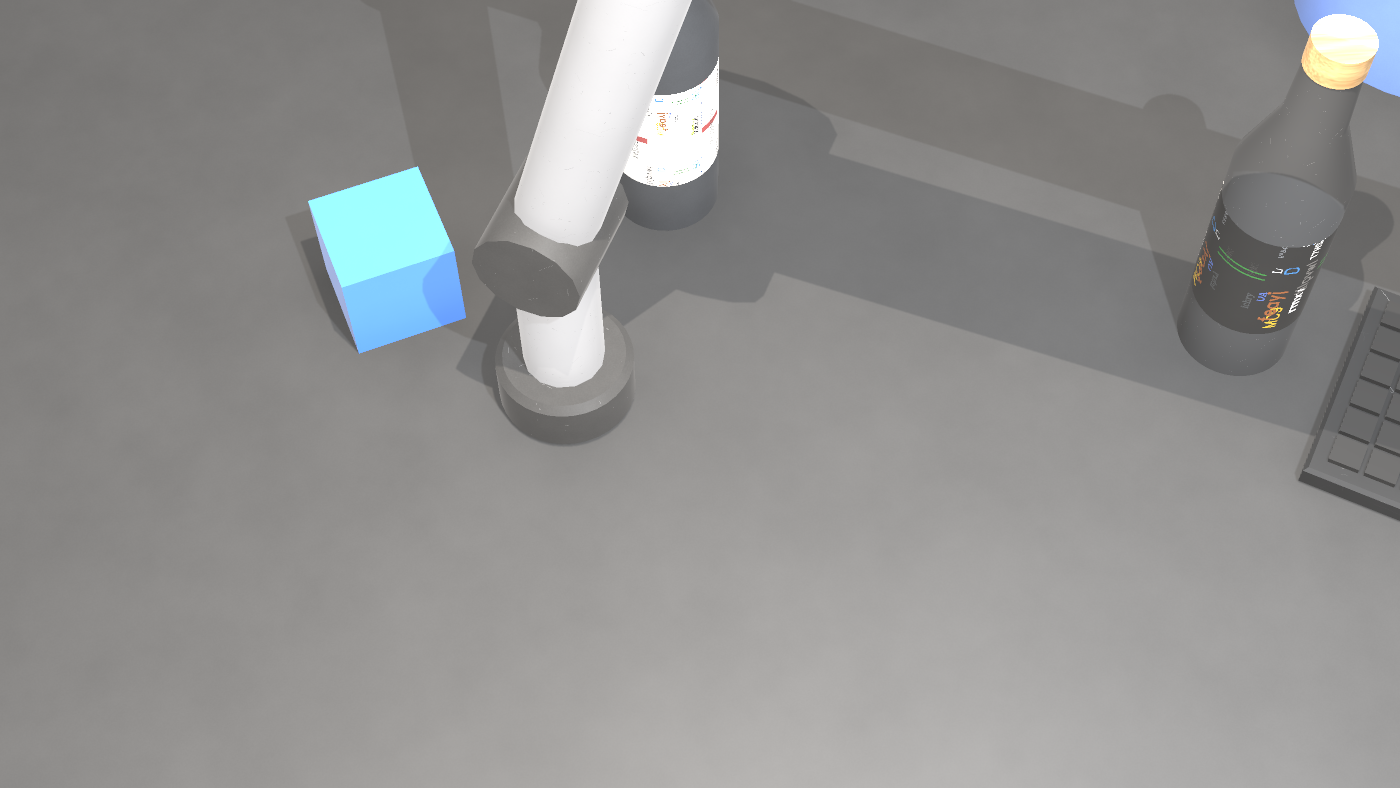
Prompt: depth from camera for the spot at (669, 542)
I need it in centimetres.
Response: ~103.0 centimeters

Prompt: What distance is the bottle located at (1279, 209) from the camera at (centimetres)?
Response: ~96.7 centimeters

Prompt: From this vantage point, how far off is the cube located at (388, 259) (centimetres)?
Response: ~105.2 centimeters

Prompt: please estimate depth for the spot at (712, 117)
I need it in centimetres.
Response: ~108.0 centimeters

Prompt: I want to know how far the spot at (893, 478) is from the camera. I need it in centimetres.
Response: ~105.0 centimeters

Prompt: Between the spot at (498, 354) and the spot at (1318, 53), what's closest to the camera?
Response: the spot at (1318, 53)

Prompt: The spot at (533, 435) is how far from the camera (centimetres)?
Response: ~105.9 centimeters

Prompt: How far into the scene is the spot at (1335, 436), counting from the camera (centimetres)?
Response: ~104.7 centimeters

